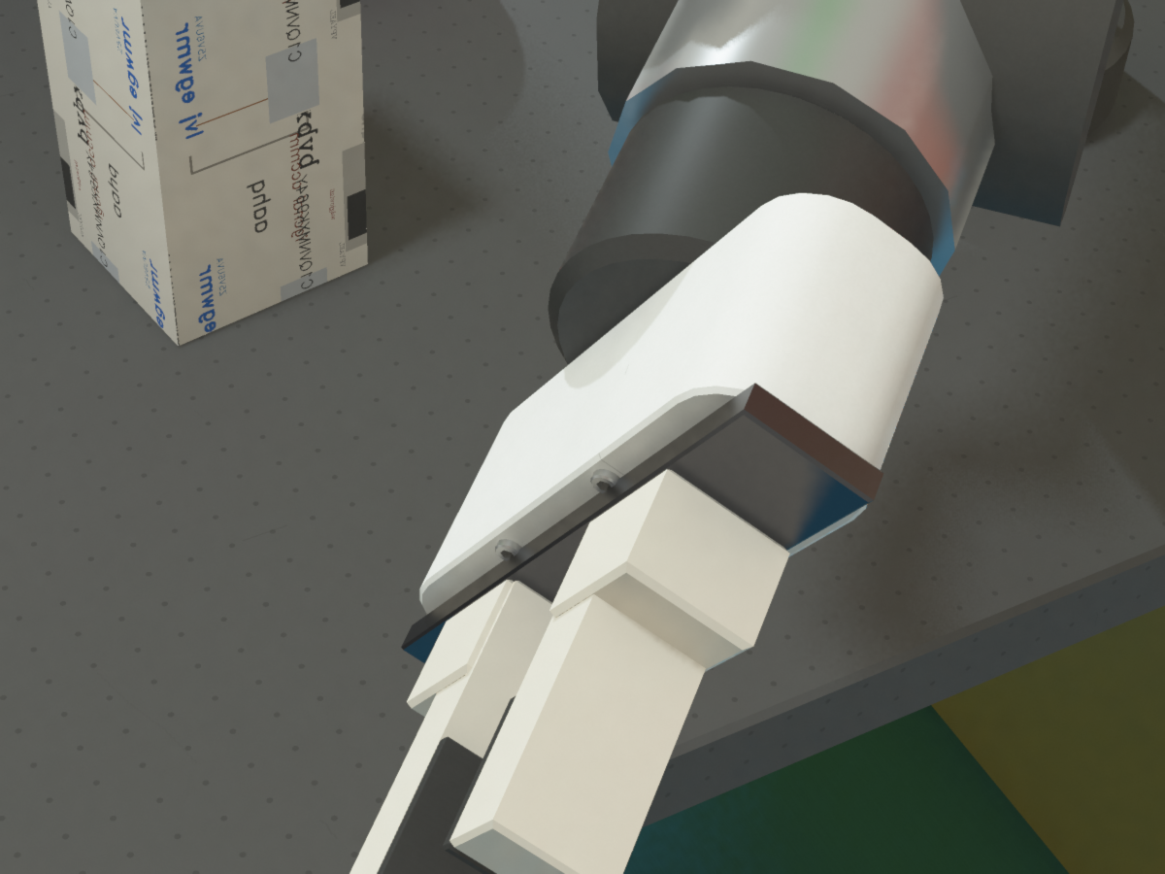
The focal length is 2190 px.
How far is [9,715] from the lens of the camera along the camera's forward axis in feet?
1.874

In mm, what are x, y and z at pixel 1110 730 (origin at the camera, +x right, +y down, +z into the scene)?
(342, 190, 1416)

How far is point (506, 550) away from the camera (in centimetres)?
36.9

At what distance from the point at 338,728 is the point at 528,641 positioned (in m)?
0.223

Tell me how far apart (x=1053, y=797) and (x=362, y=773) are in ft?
3.372

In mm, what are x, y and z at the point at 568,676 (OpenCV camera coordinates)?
(-2, 34, 314)

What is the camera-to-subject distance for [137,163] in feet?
2.103

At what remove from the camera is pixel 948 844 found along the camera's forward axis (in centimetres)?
152.9

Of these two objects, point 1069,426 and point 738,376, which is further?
point 1069,426

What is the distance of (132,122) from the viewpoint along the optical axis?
2.069 feet

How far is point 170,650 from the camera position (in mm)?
590

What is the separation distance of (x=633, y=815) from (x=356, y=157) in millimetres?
400

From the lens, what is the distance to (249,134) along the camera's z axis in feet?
2.110

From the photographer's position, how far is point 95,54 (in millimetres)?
632

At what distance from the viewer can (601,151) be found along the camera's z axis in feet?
2.494

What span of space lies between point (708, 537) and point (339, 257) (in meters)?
0.396

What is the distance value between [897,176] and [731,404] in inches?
3.41

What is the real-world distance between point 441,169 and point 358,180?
6.9 cm

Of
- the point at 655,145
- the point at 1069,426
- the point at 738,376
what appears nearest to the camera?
the point at 738,376

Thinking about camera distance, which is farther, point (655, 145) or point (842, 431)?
point (655, 145)

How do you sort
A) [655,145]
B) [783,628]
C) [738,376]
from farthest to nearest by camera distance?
[783,628] → [655,145] → [738,376]

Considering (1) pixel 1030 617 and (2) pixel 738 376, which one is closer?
(2) pixel 738 376

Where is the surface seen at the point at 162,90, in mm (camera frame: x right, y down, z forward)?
(-118, -97, 613)
